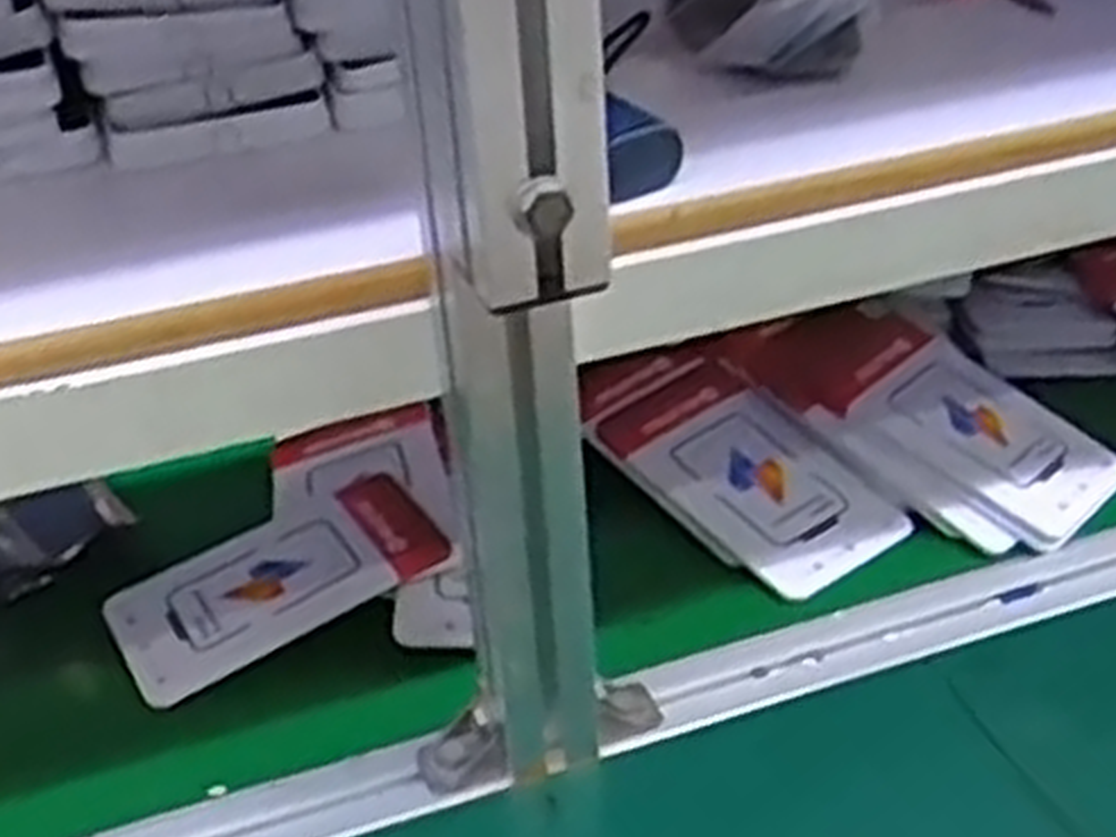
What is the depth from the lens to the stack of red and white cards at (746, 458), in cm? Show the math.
Edge pixels: (610, 363), (853, 572)
True span across the line of sight ≈ 17.1 cm
Span in the image = √((853 - 610)² + (572 - 363)²) = 321 px
Focal length ≈ 1480 px
Depth = focal length · true span / span in the image = 1480 · 17.1 / 321 = 78.8 cm
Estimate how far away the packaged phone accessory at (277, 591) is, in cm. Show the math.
Edge pixels: (125, 664), (425, 511)
True span across the line of sight ≈ 16.6 cm
Span in the image = √((425 - 125)² + (664 - 511)²) = 337 px
Depth = focal length · true span / span in the image = 1480 · 16.6 / 337 = 72.9 cm
